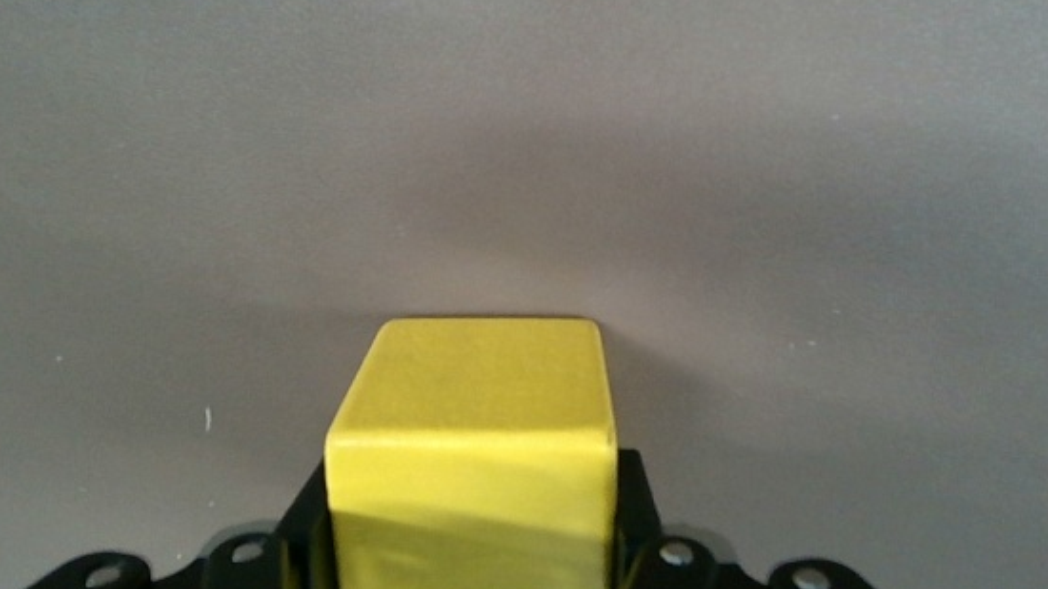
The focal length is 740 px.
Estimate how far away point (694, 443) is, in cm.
17.3
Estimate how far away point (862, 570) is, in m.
0.179
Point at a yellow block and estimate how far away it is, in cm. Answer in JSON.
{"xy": [469, 448], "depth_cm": 11.8}
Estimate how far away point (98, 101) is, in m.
0.160
